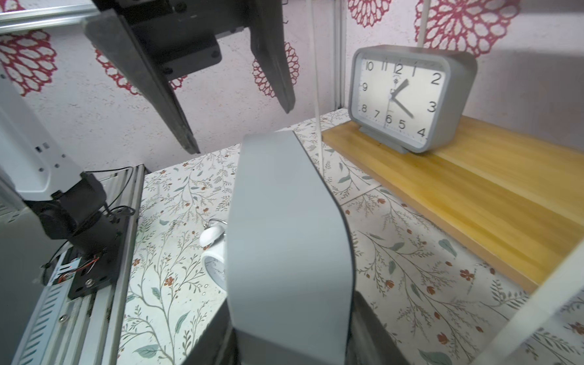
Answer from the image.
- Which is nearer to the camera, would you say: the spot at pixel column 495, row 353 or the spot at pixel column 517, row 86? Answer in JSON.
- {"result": "spot at pixel column 495, row 353"}
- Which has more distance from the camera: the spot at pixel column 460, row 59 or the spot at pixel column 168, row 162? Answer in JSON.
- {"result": "spot at pixel column 168, row 162"}
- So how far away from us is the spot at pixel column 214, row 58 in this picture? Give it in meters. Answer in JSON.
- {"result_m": 0.167}
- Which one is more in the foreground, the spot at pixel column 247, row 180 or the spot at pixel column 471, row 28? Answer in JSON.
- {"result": "spot at pixel column 247, row 180"}
